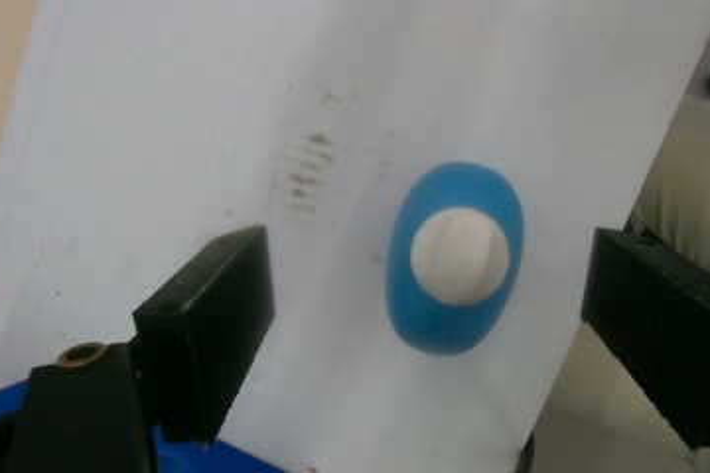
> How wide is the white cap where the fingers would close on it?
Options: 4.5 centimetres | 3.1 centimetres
3.1 centimetres
